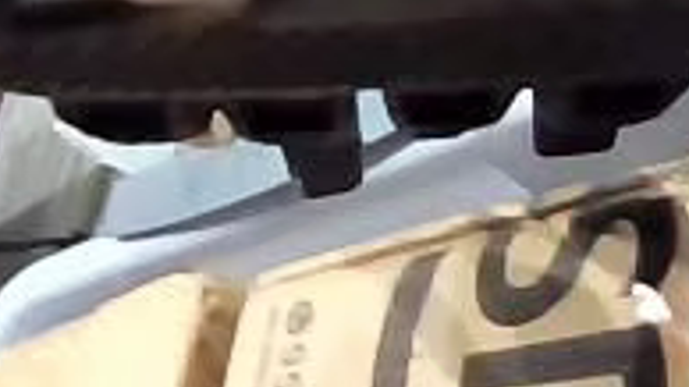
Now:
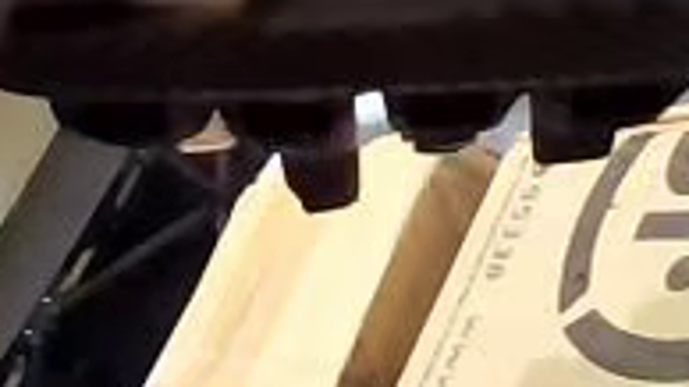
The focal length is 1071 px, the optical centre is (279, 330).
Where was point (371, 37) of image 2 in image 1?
on the gripper
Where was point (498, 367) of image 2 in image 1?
out of view
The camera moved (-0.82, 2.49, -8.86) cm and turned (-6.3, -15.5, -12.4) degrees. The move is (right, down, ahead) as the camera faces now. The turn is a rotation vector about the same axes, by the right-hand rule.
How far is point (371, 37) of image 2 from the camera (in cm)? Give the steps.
Match in image 1: it moves with the camera, so can't triangulate
Estimated depth ≈ 7.1 cm
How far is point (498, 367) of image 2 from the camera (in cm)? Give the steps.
Match in image 1: out of view, so can't triangulate
Estimated depth ≈ 26.8 cm
